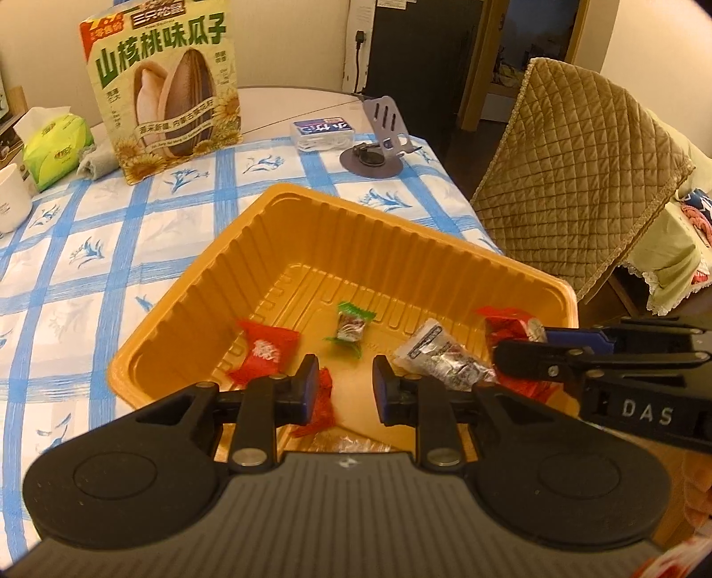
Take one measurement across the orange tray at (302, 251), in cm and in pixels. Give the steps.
Physical size ≈ 15.3 cm
Edges: (334, 402), (364, 207)
Size in pixels = √((364 − 334)² + (402 − 207)²) = 197 px
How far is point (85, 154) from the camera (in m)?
0.408
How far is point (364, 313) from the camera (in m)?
0.262
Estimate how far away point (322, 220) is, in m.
0.279
